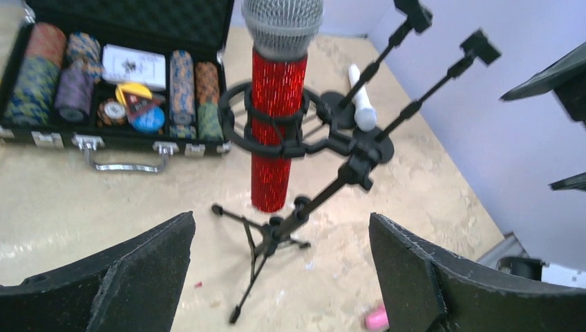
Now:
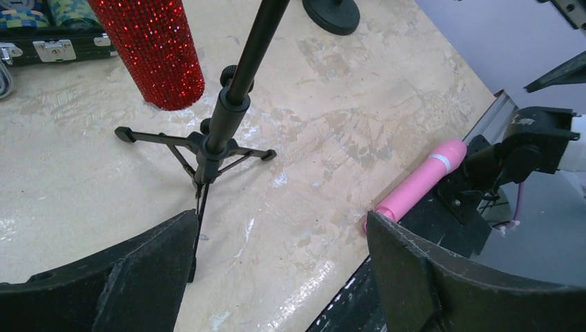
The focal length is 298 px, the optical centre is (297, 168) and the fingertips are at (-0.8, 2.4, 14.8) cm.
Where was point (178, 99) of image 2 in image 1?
[270, 206]
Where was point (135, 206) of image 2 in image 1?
[210, 259]
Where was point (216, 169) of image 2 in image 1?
[274, 249]
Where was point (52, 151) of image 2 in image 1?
[173, 210]
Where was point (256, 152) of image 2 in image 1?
[297, 242]
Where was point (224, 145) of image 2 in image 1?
[283, 236]
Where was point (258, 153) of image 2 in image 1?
[298, 243]
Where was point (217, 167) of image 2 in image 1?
[275, 248]
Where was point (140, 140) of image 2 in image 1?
[225, 215]
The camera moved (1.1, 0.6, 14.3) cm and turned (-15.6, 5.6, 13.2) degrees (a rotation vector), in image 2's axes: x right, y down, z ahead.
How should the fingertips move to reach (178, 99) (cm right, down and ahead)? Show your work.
Same point in image 1: (270, 206)
Lens distortion: small
With the camera's turn undone = (270, 206) rotated by (15.6, -5.6, -13.2) degrees = (241, 134)
Parallax in x = 241 - 178 = 63 px
Pixels from centre = 241 - 297 = -56 px
Depth = (focal length × move right - pixels from centre × move ahead) / parallax = (298 × 1.1 - (-56) × 14.3) / 63 = (327.8 - (-800.8)) / 63 = 1128.6 / 63 = 17.9 cm
Right of the camera = (x - centre x) × depth / focal length = (178 - 297) × 17.9 / 298 = -7.1 cm
Down from the camera = (y - centre y) × depth / focal length = (99 - 168) × 17.9 / 298 = -4.1 cm
From the fingertips = (right, down, depth) - fingertips = (-7.1, -4.1, 17.9) - (-0.8, 2.4, 14.8) = (-6.3, -6.5, 3.1) cm
Would the fingertips close on that exact spot? no
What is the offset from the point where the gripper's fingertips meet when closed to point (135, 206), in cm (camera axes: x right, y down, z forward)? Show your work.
Same point in image 1: (210, 259)
Lens distortion: small
With the camera's turn undone = (210, 259) rotated by (15.6, -5.6, -13.2) degrees = (197, 197)
Parallax in x = 197 - 135 = 62 px
Pixels from centre = 197 - 297 = -100 px
Depth = (focal length × move right - pixels from centre × move ahead) / parallax = (298 × 1.1 - (-100) × 14.3) / 62 = (327.8 - (-1430)) / 62 = 1757.8 / 62 = 28.4 cm
Right of the camera ≈ -15.6 cm
Down from the camera ≈ 3.6 cm
From the fingertips = (right, down, depth) - fingertips = (-15.6, 3.6, 28.4) - (-0.8, 2.4, 14.8) = (-14.8, 1.2, 13.6) cm
Would the fingertips close on that exact spot? no
